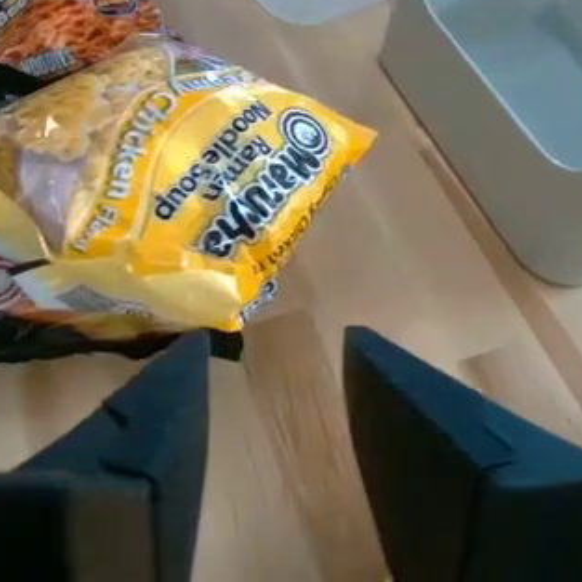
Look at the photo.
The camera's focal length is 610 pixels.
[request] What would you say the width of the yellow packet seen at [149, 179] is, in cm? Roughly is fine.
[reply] Looks like 10 centimetres.
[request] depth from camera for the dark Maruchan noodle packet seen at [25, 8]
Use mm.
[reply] Roughly 300 millimetres from the viewpoint.
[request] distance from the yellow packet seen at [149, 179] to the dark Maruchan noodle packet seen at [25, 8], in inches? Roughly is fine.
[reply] It's about 6 inches.
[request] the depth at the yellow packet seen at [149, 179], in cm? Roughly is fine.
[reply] I'd estimate 20 centimetres.
